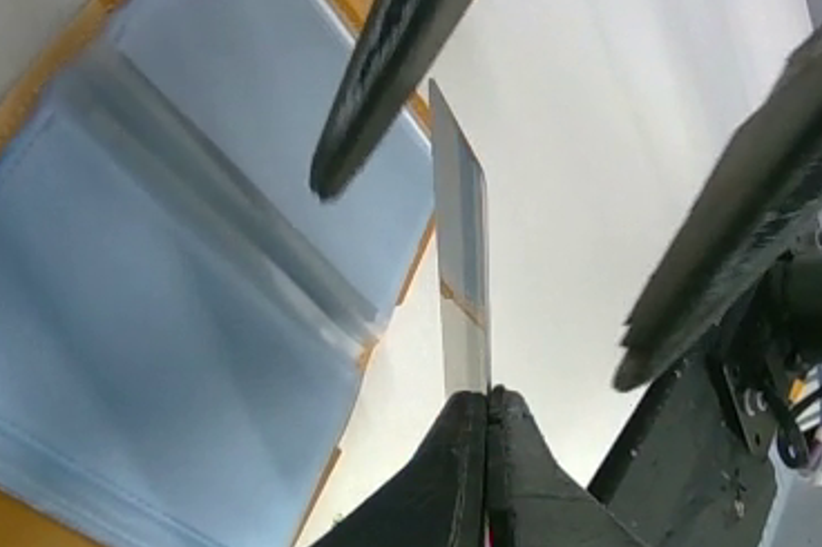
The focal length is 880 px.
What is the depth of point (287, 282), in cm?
20.0
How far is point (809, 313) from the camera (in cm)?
45.2
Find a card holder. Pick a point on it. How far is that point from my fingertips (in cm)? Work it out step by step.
Where the fingertips would meet: at (488, 413), depth ≈ 14.9 cm
Card holder: at (130, 333), depth ≈ 16.8 cm
Forward = object depth - fingertip depth = 16.8 - 14.9 = 1.9 cm
Right of the fingertips ≈ -6.9 cm
Down from the fingertips ≈ -1.3 cm
Total distance = √(forward² + right² + down²) = √(1.9² + (-6.9)² + (-1.3)²) = 7.3 cm
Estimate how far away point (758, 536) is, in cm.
42.9
